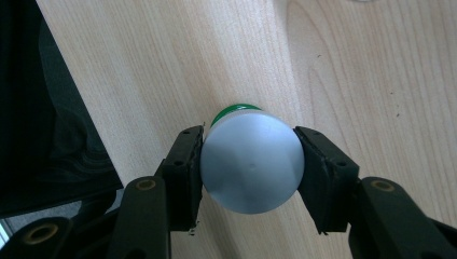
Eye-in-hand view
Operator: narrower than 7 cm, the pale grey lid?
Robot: yes
